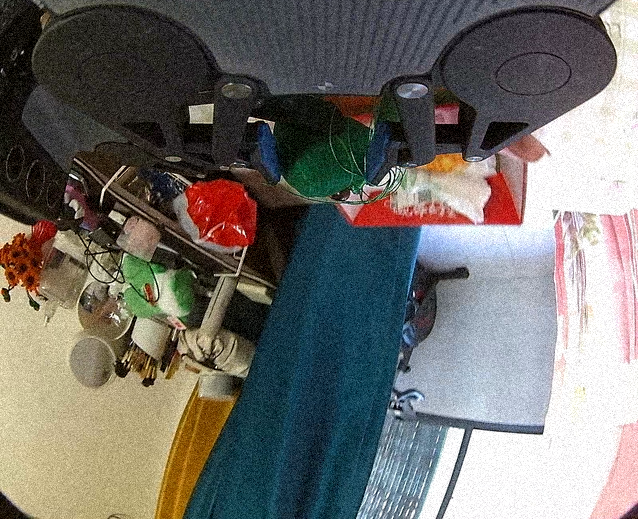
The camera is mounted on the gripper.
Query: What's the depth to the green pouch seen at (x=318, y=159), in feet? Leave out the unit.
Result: 0.5
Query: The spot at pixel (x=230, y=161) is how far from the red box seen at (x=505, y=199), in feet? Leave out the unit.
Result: 1.5
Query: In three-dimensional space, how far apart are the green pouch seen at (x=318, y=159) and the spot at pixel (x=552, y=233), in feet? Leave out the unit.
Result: 5.5
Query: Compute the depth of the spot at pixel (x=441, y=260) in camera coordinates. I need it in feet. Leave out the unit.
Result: 6.1
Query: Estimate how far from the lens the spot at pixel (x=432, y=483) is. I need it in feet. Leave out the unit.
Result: 5.0
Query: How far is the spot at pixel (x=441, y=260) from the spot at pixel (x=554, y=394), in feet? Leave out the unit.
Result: 4.2
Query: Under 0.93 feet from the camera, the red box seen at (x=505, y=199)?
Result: no
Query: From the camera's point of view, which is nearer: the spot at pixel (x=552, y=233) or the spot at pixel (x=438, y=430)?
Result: spot at pixel (x=552, y=233)
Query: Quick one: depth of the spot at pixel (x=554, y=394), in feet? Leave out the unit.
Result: 2.1
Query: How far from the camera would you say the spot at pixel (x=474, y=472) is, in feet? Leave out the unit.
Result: 4.6
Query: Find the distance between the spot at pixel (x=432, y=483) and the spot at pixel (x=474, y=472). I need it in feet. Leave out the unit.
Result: 1.1
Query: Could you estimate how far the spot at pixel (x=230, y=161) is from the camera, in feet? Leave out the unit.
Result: 0.3
